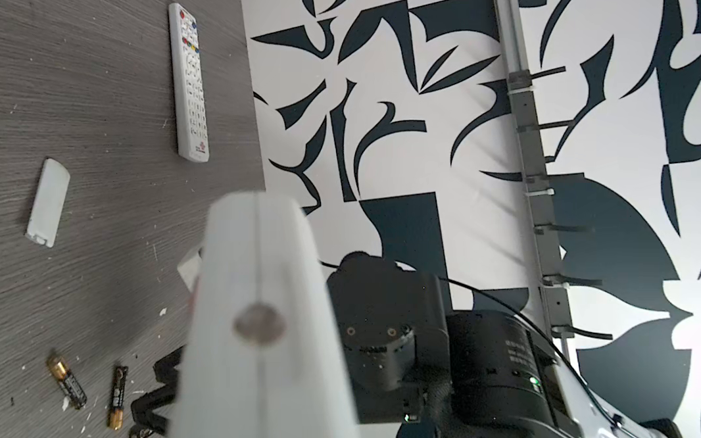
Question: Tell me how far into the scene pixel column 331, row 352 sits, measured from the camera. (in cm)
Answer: Approximately 7.2 centimetres.

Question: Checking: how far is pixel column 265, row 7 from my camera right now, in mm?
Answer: It's about 821 millimetres away.

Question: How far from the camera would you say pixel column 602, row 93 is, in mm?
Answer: It's about 787 millimetres away.

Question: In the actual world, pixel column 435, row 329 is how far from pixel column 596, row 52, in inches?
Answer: roughly 27.0 inches

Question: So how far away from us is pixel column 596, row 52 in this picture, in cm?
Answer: Roughly 78.0 centimetres.

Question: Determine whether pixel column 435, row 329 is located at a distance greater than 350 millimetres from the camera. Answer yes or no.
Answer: no

